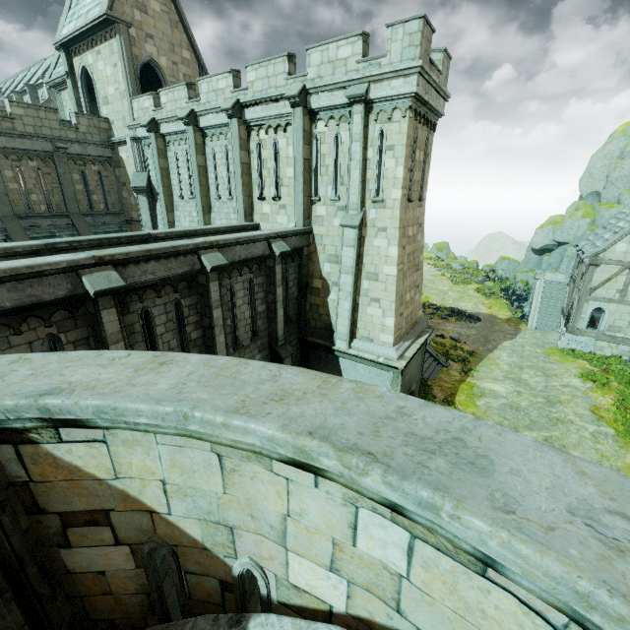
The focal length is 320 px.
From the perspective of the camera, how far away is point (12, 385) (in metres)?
2.49

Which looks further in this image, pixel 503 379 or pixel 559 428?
pixel 503 379

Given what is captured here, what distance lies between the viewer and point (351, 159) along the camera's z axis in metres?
12.2

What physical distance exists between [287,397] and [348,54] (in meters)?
13.4

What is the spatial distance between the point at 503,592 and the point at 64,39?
1188 inches

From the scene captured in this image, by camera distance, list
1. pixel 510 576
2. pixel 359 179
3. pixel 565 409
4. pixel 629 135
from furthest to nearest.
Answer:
pixel 629 135 → pixel 565 409 → pixel 359 179 → pixel 510 576

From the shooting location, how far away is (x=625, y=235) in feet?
71.9

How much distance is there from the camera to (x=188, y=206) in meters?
18.7

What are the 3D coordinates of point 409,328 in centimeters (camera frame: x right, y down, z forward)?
(452, 64, 1516)

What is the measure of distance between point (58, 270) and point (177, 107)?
46.1 ft

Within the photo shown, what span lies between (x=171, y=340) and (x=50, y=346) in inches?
146

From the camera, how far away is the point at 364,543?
2.16 m

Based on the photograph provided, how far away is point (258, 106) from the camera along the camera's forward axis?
13914 millimetres

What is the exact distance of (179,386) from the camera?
2.49m

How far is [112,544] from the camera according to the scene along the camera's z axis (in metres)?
3.04

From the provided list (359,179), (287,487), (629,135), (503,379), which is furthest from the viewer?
(629,135)

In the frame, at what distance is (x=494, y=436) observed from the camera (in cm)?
199

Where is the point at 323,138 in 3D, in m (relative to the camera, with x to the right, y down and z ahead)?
(0.34, -7.26, 12.95)

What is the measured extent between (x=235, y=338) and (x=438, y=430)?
10968 millimetres

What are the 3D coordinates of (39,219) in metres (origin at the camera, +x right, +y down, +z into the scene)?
(-16.17, -5.64, 18.52)

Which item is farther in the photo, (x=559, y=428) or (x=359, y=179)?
(x=559, y=428)

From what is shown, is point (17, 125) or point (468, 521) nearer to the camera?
point (468, 521)

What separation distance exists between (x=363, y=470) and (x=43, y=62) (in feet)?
250
